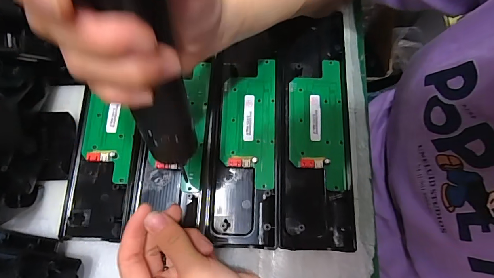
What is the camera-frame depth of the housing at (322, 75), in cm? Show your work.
Edge pixels: (318, 20), (316, 250)
True size parallel to the image plane ~ 23.5 cm
Size in the image = sqrt((318 - 316)**2 + (250 - 20)**2) = 230 px
Focal length ~ 310 px
Depth = focal length * true size / size in the image = 310 * 23.5 / 230 = 31.7 cm
